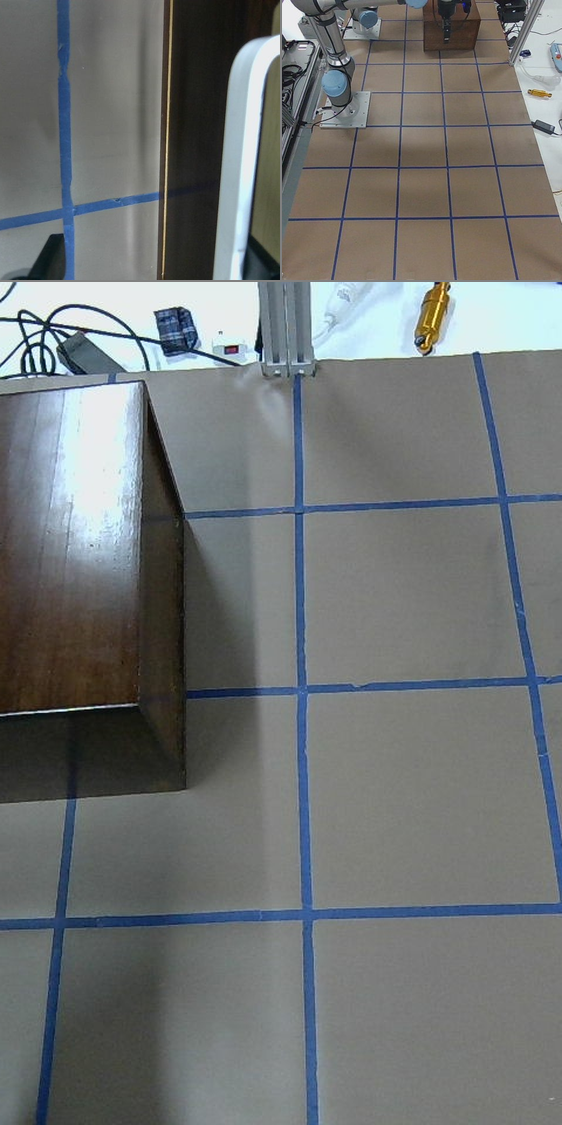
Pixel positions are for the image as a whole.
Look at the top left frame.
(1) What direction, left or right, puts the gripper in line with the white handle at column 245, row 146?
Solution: right
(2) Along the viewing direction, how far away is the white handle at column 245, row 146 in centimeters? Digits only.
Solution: 13.3
